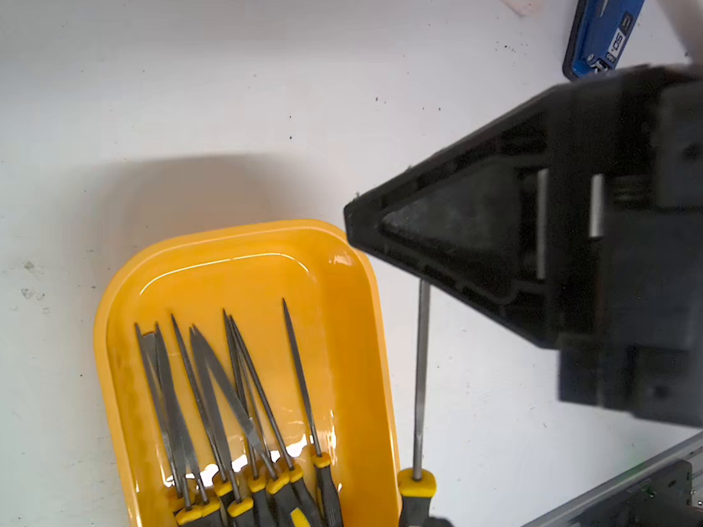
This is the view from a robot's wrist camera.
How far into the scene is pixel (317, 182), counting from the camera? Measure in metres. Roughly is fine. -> The z-distance from the camera to pixel (317, 182) is 0.33m.
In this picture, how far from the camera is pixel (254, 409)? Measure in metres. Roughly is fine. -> Seen from the camera, pixel (254, 409) lies at a depth of 0.30m.
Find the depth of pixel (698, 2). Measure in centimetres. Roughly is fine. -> From the lens, pixel (698, 2) is about 10cm away.
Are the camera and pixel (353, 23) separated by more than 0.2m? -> yes
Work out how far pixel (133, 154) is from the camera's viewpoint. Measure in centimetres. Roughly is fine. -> Pixel (133, 154) is at a depth of 27cm.
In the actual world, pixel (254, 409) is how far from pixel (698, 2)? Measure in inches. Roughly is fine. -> Going straight from pixel (254, 409) to pixel (698, 2) covers 11in.
